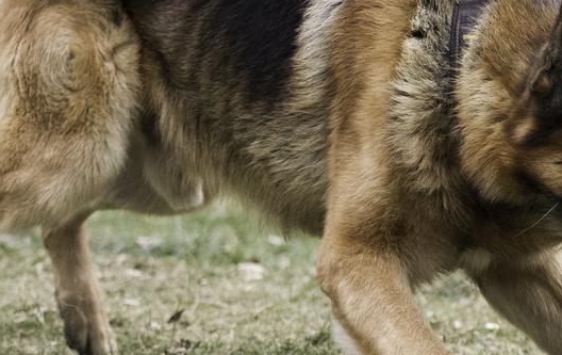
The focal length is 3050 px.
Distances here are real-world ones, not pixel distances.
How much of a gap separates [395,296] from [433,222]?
10.5 inches

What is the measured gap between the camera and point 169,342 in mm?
10956

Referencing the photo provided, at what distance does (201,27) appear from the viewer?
32.3ft

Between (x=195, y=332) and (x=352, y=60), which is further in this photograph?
(x=195, y=332)

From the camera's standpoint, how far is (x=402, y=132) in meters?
8.72

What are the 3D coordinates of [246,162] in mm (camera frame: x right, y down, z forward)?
(-112, -48, 9928)

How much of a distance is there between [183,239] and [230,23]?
4.05m

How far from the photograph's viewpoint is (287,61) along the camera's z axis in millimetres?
9559

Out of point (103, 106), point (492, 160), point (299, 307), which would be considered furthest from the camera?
point (299, 307)

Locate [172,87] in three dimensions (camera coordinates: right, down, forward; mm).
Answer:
(-359, -297, 10155)

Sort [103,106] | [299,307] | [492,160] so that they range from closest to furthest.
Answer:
[492,160], [103,106], [299,307]

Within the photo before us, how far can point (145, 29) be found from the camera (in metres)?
10.1

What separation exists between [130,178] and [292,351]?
88 cm

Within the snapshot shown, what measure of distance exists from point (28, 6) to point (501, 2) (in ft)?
6.64

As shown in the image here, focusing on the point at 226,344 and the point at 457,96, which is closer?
the point at 457,96

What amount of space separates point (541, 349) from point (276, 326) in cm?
189

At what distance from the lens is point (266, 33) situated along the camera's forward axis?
31.8 ft

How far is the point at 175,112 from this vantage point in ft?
33.5

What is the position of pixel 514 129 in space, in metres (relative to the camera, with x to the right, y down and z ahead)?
(0.64, -0.13, 8.36)

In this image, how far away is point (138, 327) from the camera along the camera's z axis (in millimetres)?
11412

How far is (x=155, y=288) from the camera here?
12.4 meters

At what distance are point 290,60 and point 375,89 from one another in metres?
0.67

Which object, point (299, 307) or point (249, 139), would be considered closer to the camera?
point (249, 139)
